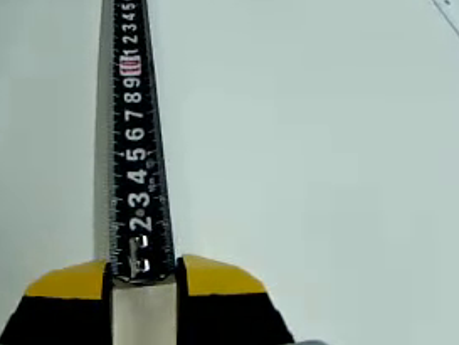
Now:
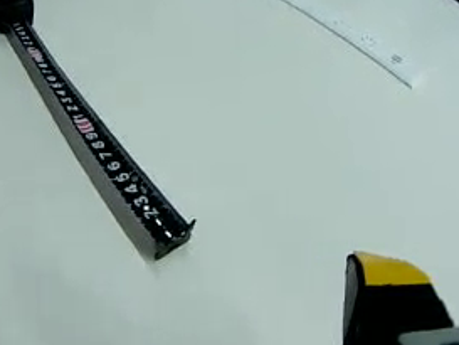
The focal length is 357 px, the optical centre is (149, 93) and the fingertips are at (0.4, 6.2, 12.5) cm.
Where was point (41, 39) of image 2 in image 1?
out of view
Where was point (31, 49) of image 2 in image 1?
out of view
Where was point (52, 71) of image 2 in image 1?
[137, 4]
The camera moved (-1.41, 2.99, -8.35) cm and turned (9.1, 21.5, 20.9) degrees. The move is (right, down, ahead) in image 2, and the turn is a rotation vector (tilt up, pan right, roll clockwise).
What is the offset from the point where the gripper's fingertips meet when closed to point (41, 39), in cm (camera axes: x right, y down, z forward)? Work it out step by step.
Same point in image 1: out of view, so can't triangulate
Estimated depth: about 31.1 cm
Right of the camera: about -9.8 cm
Down from the camera: about -4.9 cm
From the fingertips = (right, down, depth) - fingertips = (-9.8, -4.9, 31.1) - (0.4, 6.2, 12.5) = (-10.2, -11.1, 18.6) cm
Is that point where the fingertips would close? no
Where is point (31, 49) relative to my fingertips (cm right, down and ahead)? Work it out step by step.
Same point in image 1: out of view, so can't triangulate
Estimated depth: about 29.8 cm
Right of the camera: about -10.3 cm
Down from the camera: about -3.8 cm
From the fingertips = (right, down, depth) - fingertips = (-10.3, -3.8, 29.8) - (0.4, 6.2, 12.5) = (-10.7, -10.0, 17.3) cm
Is that point where the fingertips would close? no
